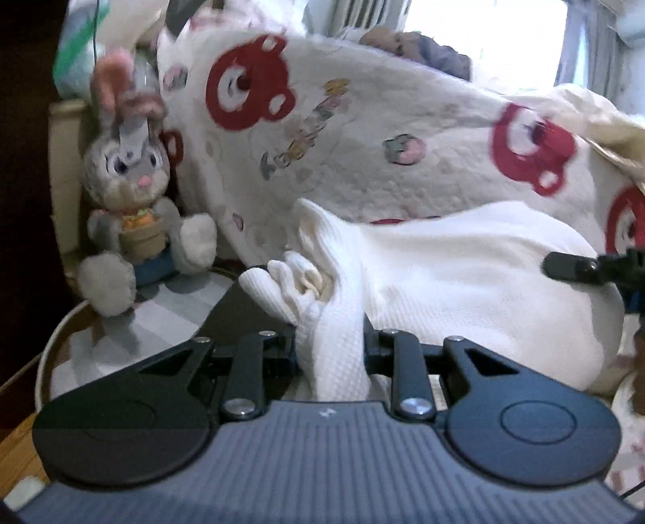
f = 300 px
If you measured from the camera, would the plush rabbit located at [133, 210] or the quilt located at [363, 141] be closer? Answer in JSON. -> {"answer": "plush rabbit"}
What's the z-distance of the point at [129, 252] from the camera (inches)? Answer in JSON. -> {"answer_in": 17}
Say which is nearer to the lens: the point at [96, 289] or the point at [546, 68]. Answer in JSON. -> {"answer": "point at [96, 289]"}
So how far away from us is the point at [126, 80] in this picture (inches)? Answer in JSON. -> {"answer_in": 16}
